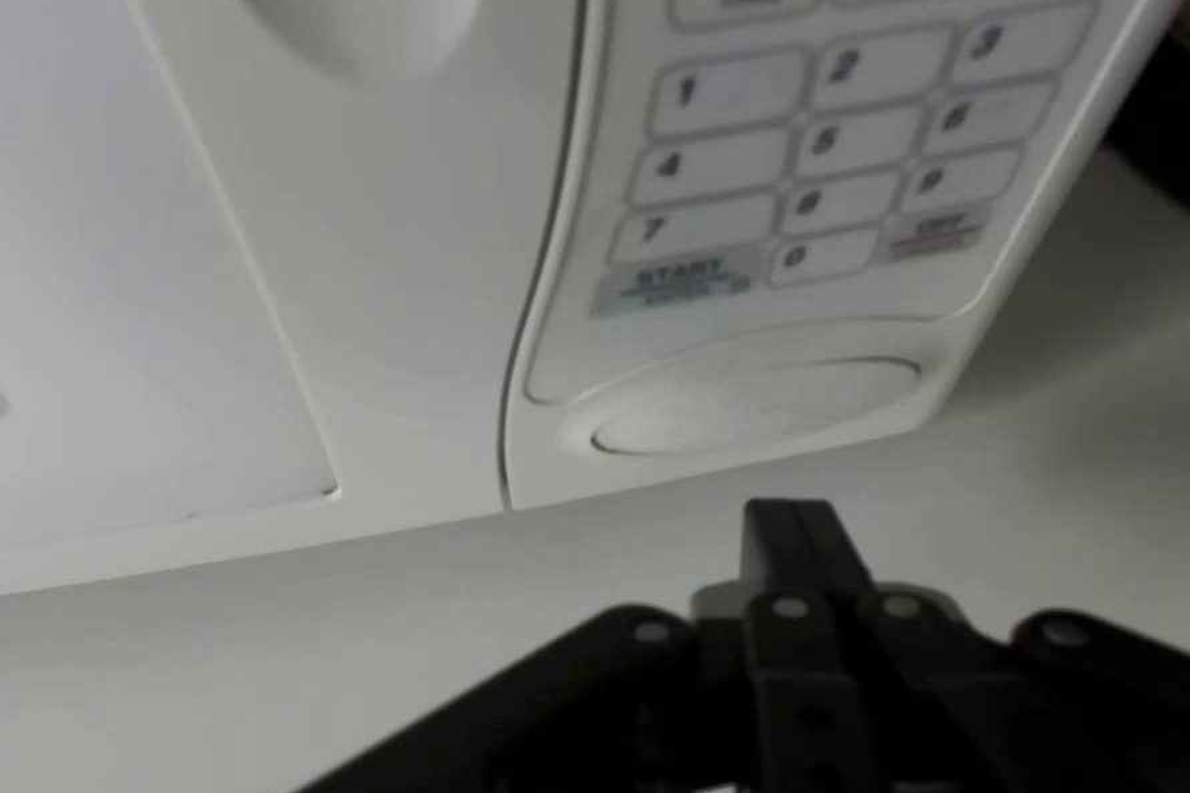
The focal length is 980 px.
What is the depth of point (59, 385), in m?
0.142
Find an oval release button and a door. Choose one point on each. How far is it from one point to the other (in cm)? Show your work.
Oval release button: at (762, 404), depth ≈ 18.3 cm
Door: at (372, 282), depth ≈ 13.4 cm
Offset across the image ≈ 6.3 cm
Depth offset = 18.3 − 13.4 = 4.9 cm
Distance = √(offset across the image² + depth offset²) = √(6.3² + 4.9²) = 8.0 cm
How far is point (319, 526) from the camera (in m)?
0.193
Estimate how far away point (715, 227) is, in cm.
14.0
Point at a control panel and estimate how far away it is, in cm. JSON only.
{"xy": [800, 203], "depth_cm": 14.0}
